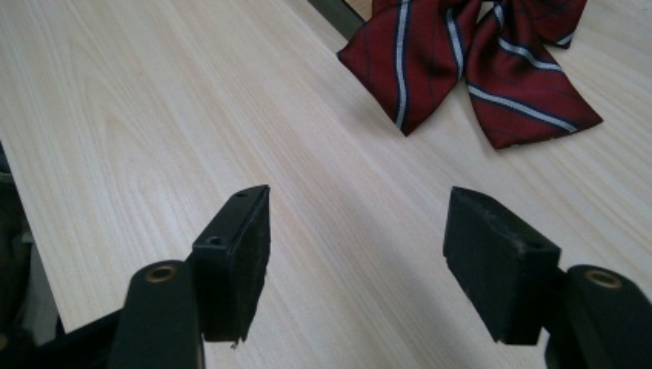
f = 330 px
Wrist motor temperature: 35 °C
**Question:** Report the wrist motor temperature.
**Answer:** 35 °C

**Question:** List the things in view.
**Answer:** striped bow, wood-grain table, black gripper fingers

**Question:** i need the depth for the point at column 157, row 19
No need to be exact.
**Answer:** 245 millimeters

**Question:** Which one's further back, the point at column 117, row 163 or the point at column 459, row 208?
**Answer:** The point at column 117, row 163

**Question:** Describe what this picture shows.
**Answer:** A robot gripper's two black fingers are open above a light wood-grain table, with a dark red striped bow lying near the top edge of the view.

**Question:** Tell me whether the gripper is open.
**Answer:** Yes, it's open.

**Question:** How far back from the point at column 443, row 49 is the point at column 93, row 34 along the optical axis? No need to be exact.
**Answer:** 61 millimeters

